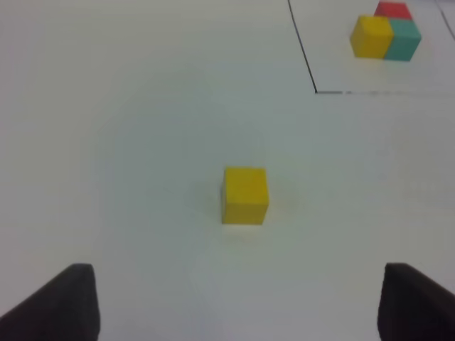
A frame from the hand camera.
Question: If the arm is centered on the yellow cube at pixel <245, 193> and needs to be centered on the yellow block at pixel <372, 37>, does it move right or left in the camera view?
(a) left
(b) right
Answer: (b)

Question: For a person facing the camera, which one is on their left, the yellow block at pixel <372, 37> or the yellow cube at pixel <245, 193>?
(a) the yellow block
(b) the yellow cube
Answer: (a)

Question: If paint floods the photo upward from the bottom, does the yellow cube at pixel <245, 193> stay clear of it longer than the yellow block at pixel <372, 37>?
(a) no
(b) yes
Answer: (a)

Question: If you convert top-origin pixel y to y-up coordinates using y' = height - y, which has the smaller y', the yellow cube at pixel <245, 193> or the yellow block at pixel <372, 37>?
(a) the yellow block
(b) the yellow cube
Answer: (b)

